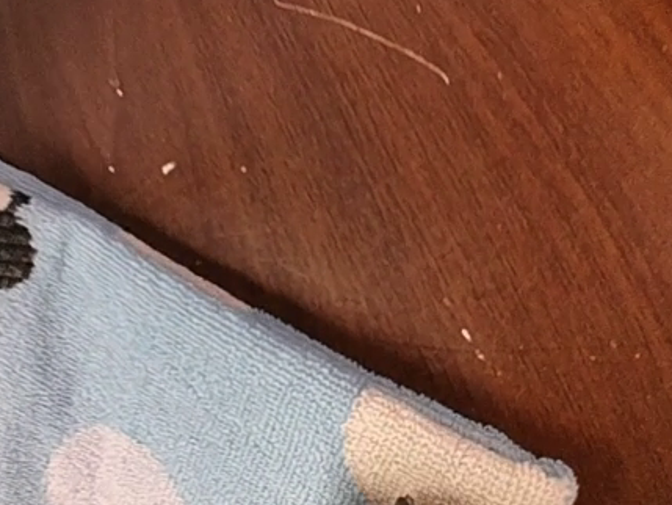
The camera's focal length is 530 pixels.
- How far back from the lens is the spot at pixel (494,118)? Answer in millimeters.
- Maybe 112 mm.
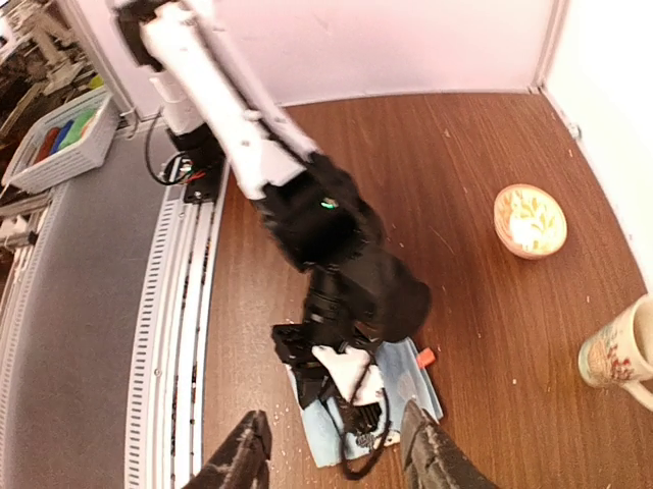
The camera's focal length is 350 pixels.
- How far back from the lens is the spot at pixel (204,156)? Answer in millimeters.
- Maybe 587 mm.
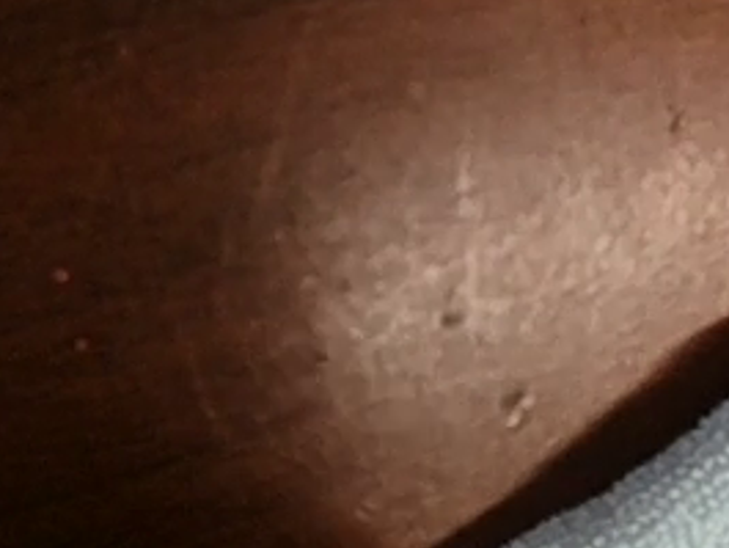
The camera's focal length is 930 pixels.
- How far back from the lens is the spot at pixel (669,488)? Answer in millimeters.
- Maybe 97 mm.
